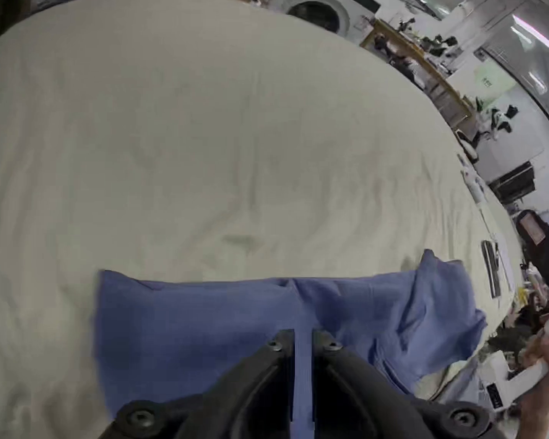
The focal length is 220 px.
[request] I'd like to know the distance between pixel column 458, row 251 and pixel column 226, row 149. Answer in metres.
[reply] 0.407 metres.
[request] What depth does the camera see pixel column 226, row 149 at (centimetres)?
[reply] 18.4 centimetres.
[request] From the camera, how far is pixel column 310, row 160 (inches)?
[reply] 8.7 inches.
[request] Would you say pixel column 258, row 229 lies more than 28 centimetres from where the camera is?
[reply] Nope.
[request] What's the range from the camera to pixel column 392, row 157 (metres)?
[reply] 0.306 metres.
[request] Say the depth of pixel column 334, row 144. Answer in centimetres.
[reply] 25.1 centimetres.
